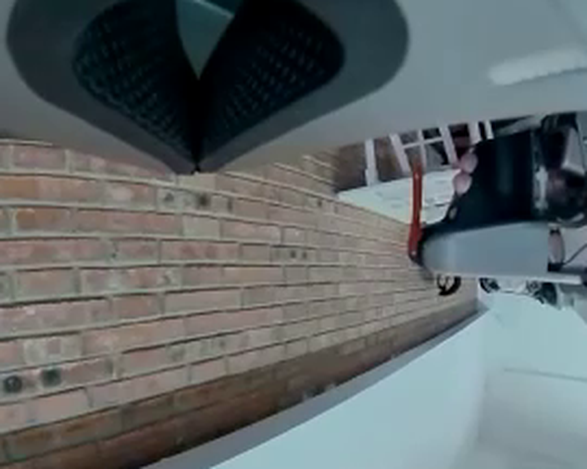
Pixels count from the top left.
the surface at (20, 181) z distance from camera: 45.7cm.
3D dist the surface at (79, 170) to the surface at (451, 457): 307.5cm.
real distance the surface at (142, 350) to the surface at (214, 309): 21.3cm.
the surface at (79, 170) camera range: 54.9cm.
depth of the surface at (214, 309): 75.3cm.
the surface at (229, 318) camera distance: 78.7cm.
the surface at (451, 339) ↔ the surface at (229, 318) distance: 177.6cm.
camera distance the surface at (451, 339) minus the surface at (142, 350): 145.9cm.
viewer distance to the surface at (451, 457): 227.1cm.
